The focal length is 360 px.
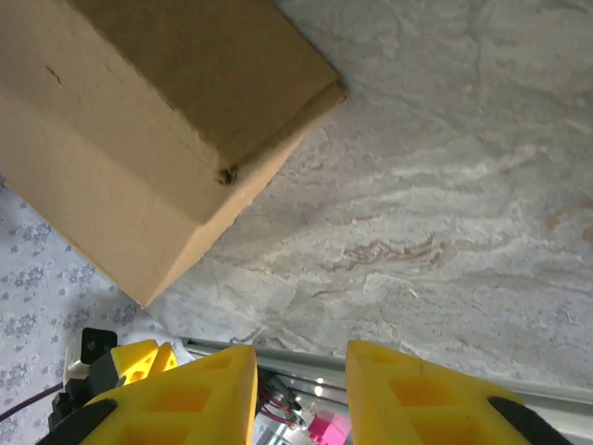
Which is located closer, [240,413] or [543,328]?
[240,413]

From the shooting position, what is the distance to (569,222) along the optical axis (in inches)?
3.82

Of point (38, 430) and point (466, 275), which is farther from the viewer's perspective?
point (38, 430)

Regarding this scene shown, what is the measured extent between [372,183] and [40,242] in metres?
0.782

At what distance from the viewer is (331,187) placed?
0.147 m

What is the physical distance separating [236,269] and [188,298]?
0.192 m

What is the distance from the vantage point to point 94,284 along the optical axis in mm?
734

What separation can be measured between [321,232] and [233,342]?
0.331 m

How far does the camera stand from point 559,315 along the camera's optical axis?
0.121 metres

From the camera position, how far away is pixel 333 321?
23.4 centimetres

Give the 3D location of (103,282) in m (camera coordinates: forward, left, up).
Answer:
(0.742, 0.402, -0.123)

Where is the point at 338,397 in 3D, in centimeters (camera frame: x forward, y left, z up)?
(34.6, -3.9, -16.8)

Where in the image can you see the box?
(157, 120)

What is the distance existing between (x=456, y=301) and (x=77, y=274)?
2.526 feet

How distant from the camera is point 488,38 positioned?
0.264 ft

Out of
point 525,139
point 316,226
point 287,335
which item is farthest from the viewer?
point 287,335

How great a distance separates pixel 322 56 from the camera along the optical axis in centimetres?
10.7

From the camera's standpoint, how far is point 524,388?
161 mm
